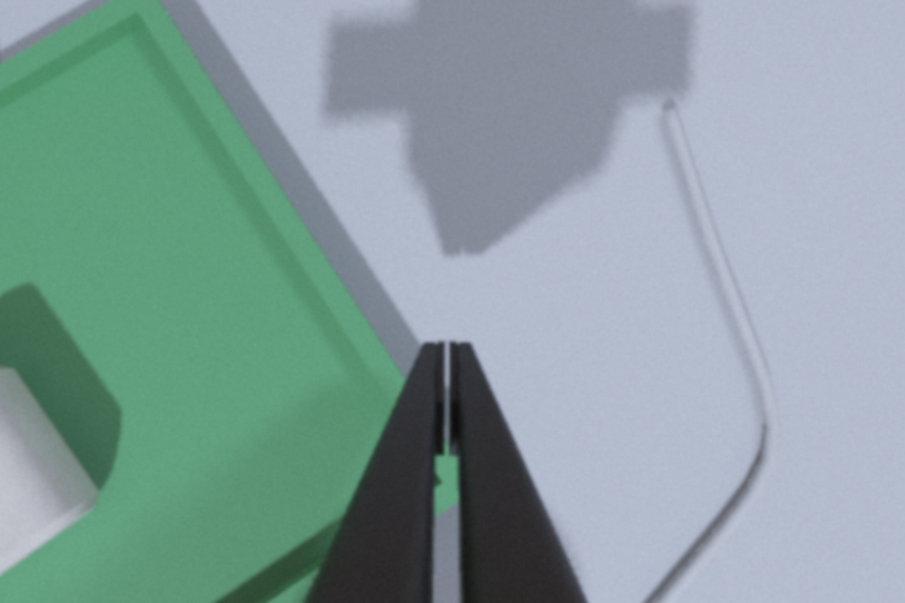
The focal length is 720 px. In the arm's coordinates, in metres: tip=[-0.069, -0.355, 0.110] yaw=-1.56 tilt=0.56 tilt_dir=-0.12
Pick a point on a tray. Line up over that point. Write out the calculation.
Tray: pixel (113, 317)
Where the gripper would land: (436, 358)
Offset right in the image ≈ -0.081 m
Offset up in the image ≈ 0.011 m
Image right, in the arm's axes = (cos(yaw), sin(yaw)) = (cos(-1.56), sin(-1.56)) = (0.011, -1.000)
Image up, in the arm's axes = (-sin(yaw), cos(yaw)) = (1.000, 0.011)
Move = offset right × image right + offset up × image up = -0.081 × (0.011, -1.000) + 0.011 × (1.000, 0.011) = (0.010, 0.081) m
Target = tip + move = (-0.069, -0.355) + (0.010, 0.081) = (-0.059, -0.274) m
Length of the move = √(0.010² + 0.081²) = 0.082 m
Lined up before the move (within 0.02 m)? 0.082 ≥ 0.02, so no
